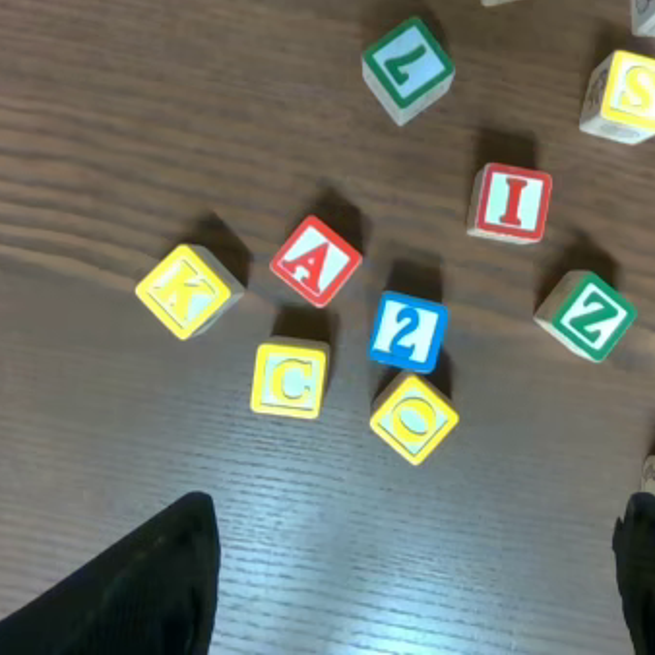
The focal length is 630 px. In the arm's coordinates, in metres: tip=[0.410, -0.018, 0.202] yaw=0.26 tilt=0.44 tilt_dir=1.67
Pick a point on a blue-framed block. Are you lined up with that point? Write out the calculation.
Blue-framed block: at (394, 355)
Where the gripper would land: (377, 365)
Error right in the image ≈ 0.006 m
Error up in the image ≈ 0.008 m
Image right, in the arm's axes = (cos(yaw), sin(yaw)) = (cos(0.26), sin(0.26)) = (0.966, 0.257)
Image up, in the arm's axes = (-sin(yaw), cos(yaw)) = (-0.257, 0.966)
Move = error right × image right + error up × image up = 0.006 × (0.966, 0.257) + 0.008 × (-0.257, 0.966) = (0.004, 0.009) m
Goal = tip + move = (0.410, -0.018) + (0.004, 0.009) = (0.414, -0.009) m
Length of the move = √(0.004² + 0.009²) = 0.010 m
Lined up (within 0.02 m)? 0.010 < 0.02, so yes
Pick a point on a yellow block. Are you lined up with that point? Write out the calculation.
Yellow block: at (415, 419)
Where the gripper would land: (377, 365)
Error right in the image ≈ 0.015 m
Error up in the image ≈ -0.020 m
Image right, in the arm's axes = (cos(yaw), sin(yaw)) = (cos(0.26), sin(0.26)) = (0.966, 0.257)
Image up, in the arm's axes = (-sin(yaw), cos(yaw)) = (-0.257, 0.966)
Move = error right × image right + error up × image up = 0.015 × (0.966, 0.257) + (-0.020) × (-0.257, 0.966) = (0.020, -0.015) m
Goal = tip + move = (0.410, -0.018) + (0.020, -0.015) = (0.430, -0.033) m
Length of the move = √(0.020² + (-0.015)²) = 0.025 m
Lined up (within 0.02 m)? 0.025 ≥ 0.02, so no
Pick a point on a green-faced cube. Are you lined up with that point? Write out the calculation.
Green-faced cube: at (405, 64)
Where the gripper would land: (377, 365)
Error right in the image ≈ 0.010 m
Error up in the image ≈ 0.132 m
Image right, in the arm's axes = (cos(yaw), sin(yaw)) = (cos(0.26), sin(0.26)) = (0.966, 0.257)
Image up, in the arm's axes = (-sin(yaw), cos(yaw)) = (-0.257, 0.966)
Move = error right × image right + error up × image up = 0.010 × (0.966, 0.257) + 0.132 × (-0.257, 0.966) = (-0.024, 0.130) m
Goal = tip + move = (0.410, -0.018) + (-0.024, 0.130) = (0.386, 0.112) m
Length of the move = √((-0.024)² + 0.130²) = 0.132 m
Lined up (within 0.02 m)? 0.132 ≥ 0.02, so no
